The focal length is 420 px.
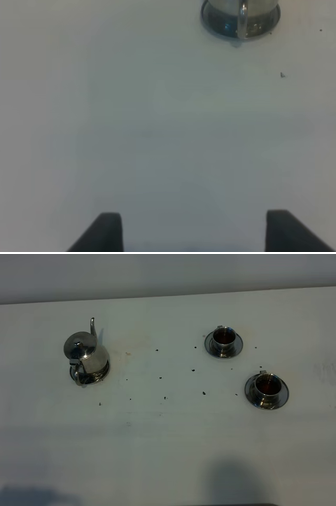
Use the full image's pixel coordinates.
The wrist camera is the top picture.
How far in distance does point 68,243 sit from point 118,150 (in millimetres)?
94

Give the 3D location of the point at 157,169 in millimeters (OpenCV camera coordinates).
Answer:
(-9, 41, 396)

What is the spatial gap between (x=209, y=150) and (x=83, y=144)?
0.122 metres

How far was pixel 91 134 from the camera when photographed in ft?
1.388

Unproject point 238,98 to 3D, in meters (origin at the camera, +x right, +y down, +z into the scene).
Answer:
(0.072, -0.028, 0.433)

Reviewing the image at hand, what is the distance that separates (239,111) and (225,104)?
16 mm

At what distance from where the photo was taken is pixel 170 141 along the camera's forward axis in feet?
1.351

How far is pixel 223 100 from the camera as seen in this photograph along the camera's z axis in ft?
1.420

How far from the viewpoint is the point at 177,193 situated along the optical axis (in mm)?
383

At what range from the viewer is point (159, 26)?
19.49 inches

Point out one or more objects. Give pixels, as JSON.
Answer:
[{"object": "coaster", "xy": [217, 18]}]

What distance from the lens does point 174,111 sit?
0.431 m

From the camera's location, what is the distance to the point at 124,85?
452mm

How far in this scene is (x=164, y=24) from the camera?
1.626 ft

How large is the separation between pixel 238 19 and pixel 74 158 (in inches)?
8.93
